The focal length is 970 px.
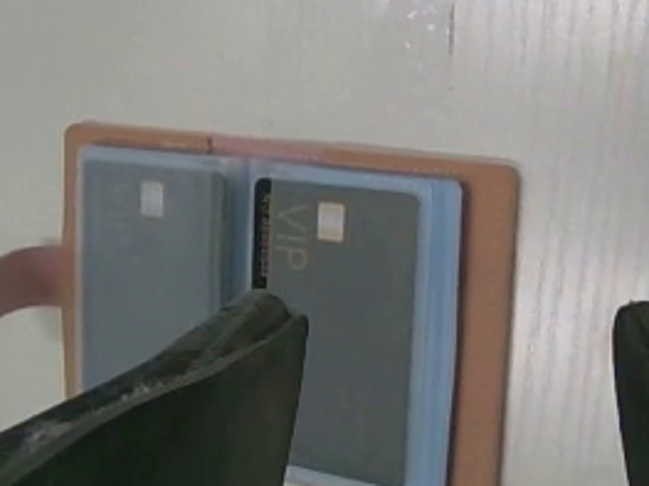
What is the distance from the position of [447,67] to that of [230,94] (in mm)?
73

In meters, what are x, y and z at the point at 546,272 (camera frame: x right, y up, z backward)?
(0.060, -0.008, -0.257)

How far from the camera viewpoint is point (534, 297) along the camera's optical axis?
260 millimetres

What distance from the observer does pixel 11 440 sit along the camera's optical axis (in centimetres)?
9.5

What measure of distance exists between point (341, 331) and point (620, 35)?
0.377 ft

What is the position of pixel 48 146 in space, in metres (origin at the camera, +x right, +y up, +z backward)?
(-0.092, 0.033, -0.343)

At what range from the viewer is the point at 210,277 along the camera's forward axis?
0.30 metres

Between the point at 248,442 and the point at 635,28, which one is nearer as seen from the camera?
the point at 248,442

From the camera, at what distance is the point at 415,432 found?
277mm

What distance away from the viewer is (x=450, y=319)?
267 millimetres

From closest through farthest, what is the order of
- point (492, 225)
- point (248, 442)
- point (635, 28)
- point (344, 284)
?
point (248, 442)
point (635, 28)
point (492, 225)
point (344, 284)

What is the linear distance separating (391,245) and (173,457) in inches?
7.25

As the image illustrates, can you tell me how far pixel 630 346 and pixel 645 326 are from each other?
0.01m

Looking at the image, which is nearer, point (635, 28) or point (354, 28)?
point (635, 28)

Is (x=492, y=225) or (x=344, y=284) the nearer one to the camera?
(x=492, y=225)

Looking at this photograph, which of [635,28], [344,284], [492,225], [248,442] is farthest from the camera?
[344,284]

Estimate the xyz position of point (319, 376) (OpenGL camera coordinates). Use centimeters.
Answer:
(-0.1, -3.9, -29.0)

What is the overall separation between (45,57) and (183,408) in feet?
0.86

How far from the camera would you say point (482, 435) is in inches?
10.62

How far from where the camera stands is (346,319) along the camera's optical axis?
0.28 meters

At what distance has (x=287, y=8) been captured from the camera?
0.29 meters

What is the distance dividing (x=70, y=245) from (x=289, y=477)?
108 millimetres

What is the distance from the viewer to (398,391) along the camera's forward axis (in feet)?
0.91
